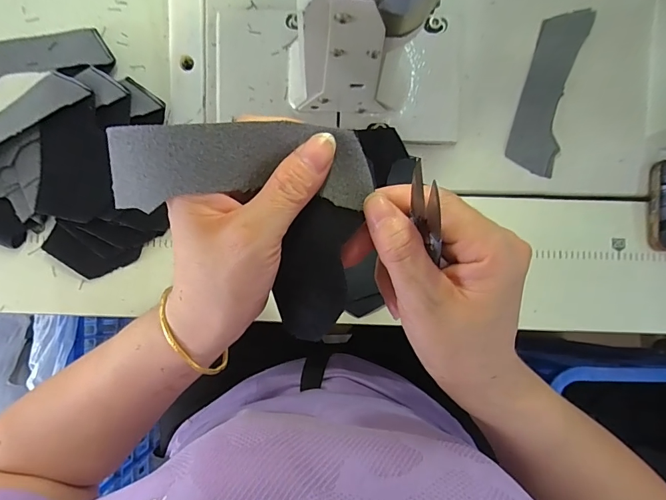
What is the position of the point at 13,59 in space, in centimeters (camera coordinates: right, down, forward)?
(-27.8, -16.4, 35.4)

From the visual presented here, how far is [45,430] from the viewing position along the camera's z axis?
0.784 feet

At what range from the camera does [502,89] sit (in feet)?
1.140

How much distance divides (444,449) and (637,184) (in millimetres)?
299

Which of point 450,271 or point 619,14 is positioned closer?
point 450,271

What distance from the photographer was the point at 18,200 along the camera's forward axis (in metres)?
0.324

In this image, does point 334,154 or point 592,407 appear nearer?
point 334,154

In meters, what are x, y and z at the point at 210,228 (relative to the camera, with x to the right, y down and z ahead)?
(-0.057, -0.009, 0.184)

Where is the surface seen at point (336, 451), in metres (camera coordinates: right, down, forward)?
(0.002, 0.102, 0.191)

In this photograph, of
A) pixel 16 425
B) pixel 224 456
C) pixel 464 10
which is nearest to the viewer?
pixel 224 456

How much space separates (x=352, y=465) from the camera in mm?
186

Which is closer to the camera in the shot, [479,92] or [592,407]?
[479,92]

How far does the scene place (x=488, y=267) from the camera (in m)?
0.177

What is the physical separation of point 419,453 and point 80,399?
0.669ft

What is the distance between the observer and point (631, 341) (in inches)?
41.61

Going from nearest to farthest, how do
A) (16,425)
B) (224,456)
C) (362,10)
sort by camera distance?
1. (224,456)
2. (362,10)
3. (16,425)

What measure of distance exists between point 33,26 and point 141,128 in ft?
0.983

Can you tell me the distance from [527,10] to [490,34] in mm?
35

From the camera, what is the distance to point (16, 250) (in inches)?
13.02

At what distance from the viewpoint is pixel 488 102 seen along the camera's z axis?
34.8cm

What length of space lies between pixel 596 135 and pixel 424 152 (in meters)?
0.144

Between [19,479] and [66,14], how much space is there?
0.378 metres

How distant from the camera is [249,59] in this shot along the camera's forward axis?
1.101ft
